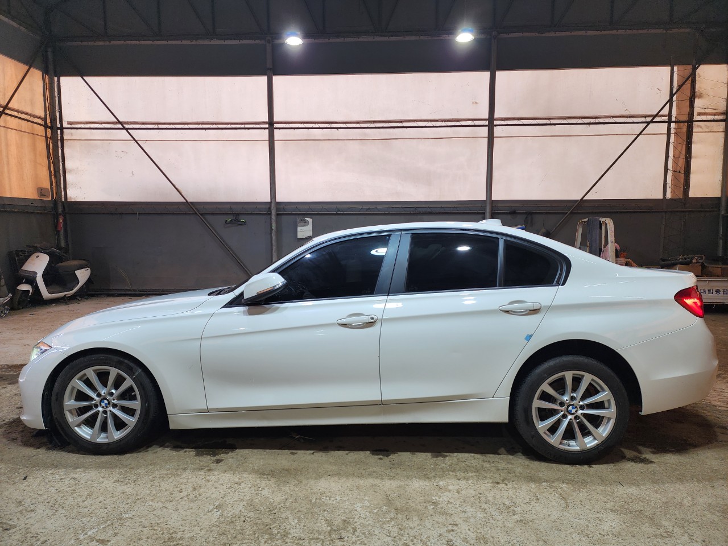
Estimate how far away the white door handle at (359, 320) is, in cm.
282.8
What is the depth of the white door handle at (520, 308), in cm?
278.5
